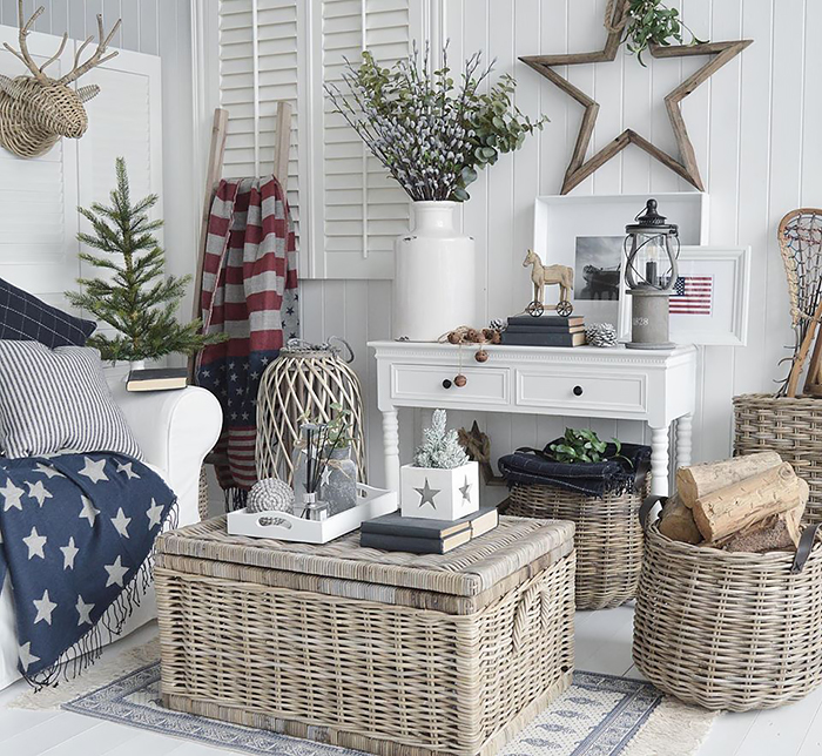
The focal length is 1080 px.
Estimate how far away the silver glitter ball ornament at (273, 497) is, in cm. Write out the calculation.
Edges: (246, 497), (294, 497)
Actual size ≈ 10.9 cm
Size in pixels = 294 - 246 = 48 px
Depth = focal length · actual size / size in pixels = 1080 · 10.9 / 48 = 245.2 cm
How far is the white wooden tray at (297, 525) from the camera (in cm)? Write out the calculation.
Edges: (227, 533), (396, 496)
Actual size ≈ 38.9 cm
Size in pixels = √((396 - 227)² + (533 - 496)²) = 173 px
Depth = focal length · actual size / size in pixels = 1080 · 38.9 / 173 = 242.8 cm
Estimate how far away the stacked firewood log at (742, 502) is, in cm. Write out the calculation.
Edges: (666, 502), (807, 501)
Actual size ≈ 33.4 cm
Size in pixels = √((807 - 666)² + (502 - 501)²) = 141 px
Depth = focal length · actual size / size in pixels = 1080 · 33.4 / 141 = 255.8 cm
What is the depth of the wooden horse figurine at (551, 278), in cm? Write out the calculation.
Edges: (531, 249), (531, 308)
Actual size ≈ 18.8 cm
Size in pixels = 308 - 249 = 59 px
Depth = focal length · actual size / size in pixels = 1080 · 18.8 / 59 = 344.1 cm
